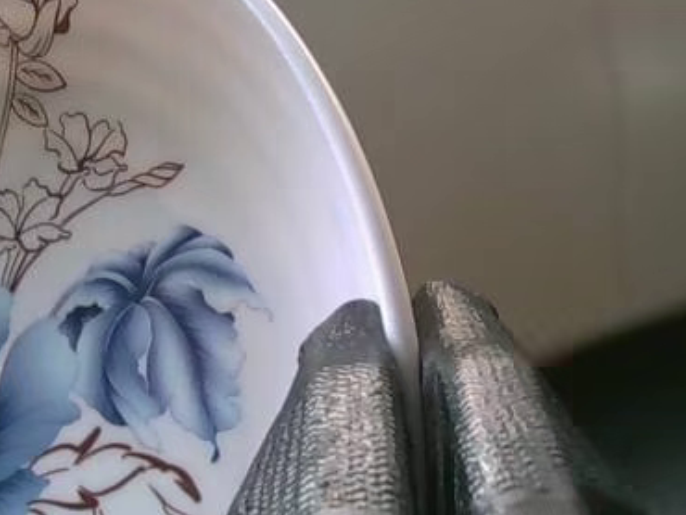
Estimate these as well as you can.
Please tell me whether the spot at pixel (x=169, y=330) or the spot at pixel (x=464, y=321) is farther from the camera.
The spot at pixel (x=169, y=330) is further.
More than 19 centimetres between the camera and the spot at pixel (x=607, y=189)? Answer yes or no.
Yes
How far is the spot at pixel (x=484, y=87) from me, looking through this camera? Measure in centimeters.
Roughly 35.2 centimetres from the viewpoint.
Need depth of the spot at pixel (x=607, y=223) from the camera. Measure in centimeters.
It's about 39.6 centimetres away.
What's the z-distance of the spot at pixel (x=208, y=338) from the camera? Measure in centimeters.
The depth is 12.8 centimetres.
